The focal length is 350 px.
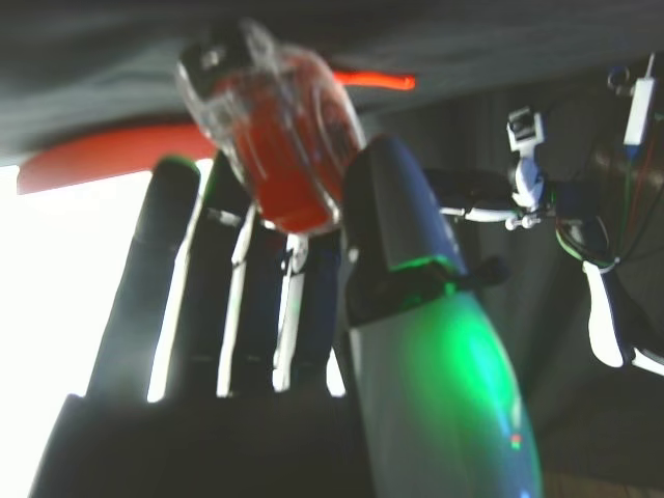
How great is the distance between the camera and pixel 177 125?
0.27 m
